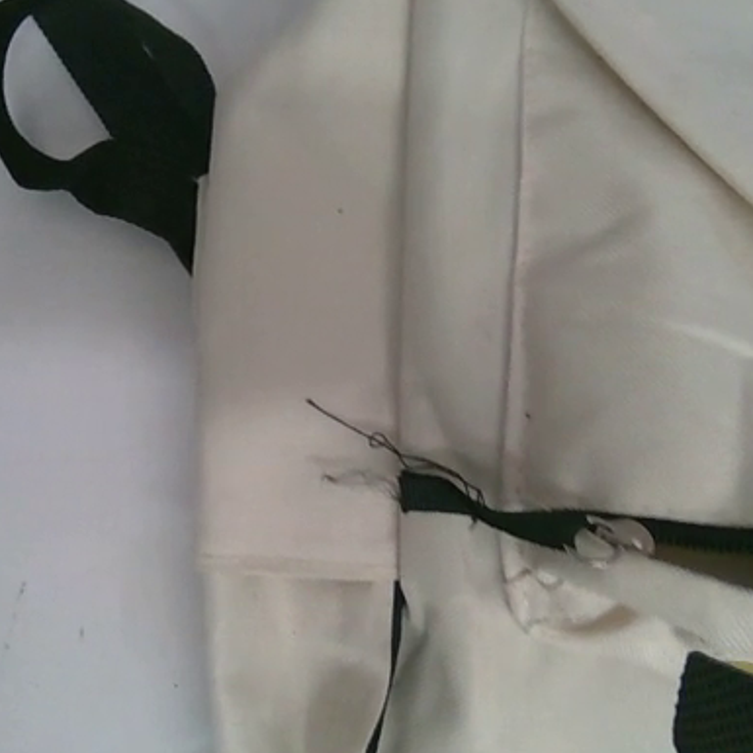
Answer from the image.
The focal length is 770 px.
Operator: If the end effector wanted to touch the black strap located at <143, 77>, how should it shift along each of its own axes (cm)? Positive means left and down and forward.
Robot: (4.5, -6.4, 18.9)
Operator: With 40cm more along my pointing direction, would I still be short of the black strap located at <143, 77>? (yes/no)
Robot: no
